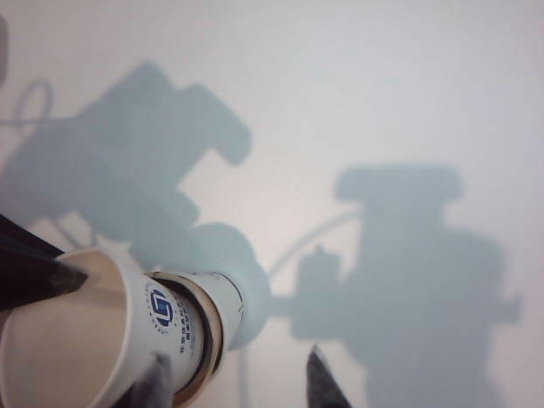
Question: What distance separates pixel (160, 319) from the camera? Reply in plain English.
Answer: Somewhere near 17.5 centimeters.

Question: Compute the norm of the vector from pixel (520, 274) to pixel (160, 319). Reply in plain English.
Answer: roughly 25.6 centimeters

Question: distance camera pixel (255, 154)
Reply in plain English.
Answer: 32.2 centimeters.

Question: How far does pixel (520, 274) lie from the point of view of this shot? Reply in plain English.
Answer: It's about 28.9 centimeters away.

